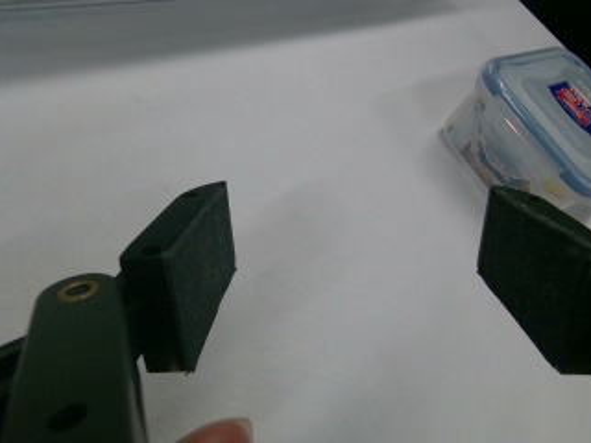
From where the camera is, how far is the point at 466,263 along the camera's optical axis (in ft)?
0.647

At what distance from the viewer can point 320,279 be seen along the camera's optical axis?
0.534 feet

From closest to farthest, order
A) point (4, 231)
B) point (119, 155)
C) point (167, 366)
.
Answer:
1. point (167, 366)
2. point (4, 231)
3. point (119, 155)

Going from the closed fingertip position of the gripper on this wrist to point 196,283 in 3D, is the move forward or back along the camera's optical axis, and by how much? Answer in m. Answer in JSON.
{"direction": "back", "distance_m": 0.020}

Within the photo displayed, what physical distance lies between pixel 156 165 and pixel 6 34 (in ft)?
0.260

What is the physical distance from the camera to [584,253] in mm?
71

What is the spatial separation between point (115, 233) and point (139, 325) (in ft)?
0.245

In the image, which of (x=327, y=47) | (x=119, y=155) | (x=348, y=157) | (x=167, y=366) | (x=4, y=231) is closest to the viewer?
(x=167, y=366)

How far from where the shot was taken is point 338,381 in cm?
14.4

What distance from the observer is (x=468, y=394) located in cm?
16.0

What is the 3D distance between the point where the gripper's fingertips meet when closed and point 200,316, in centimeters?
4.7

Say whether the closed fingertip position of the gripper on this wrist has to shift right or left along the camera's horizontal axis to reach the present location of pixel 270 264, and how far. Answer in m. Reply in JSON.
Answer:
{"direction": "left", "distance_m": 0.024}

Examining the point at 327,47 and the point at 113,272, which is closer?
the point at 113,272

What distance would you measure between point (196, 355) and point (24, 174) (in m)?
0.101

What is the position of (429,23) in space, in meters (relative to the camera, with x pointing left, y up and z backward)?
(-0.109, 0.162, -0.316)

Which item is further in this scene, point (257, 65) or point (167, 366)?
point (257, 65)

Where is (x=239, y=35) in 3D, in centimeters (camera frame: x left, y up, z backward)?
(3.0, 10.1, -22.1)

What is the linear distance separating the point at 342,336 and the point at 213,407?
5.3 cm

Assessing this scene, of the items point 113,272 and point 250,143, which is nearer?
point 113,272

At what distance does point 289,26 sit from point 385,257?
155 millimetres

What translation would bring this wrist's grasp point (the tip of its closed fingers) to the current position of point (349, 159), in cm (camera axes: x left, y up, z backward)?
(-1.4, 2.7, -9.8)

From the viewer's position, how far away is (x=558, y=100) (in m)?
0.210

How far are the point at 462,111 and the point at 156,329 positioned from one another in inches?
8.38

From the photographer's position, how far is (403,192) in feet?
0.678

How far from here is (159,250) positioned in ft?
0.249

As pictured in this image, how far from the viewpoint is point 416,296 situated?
0.176 m

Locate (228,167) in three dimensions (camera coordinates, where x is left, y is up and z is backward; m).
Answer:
(0.028, 0.023, -0.175)
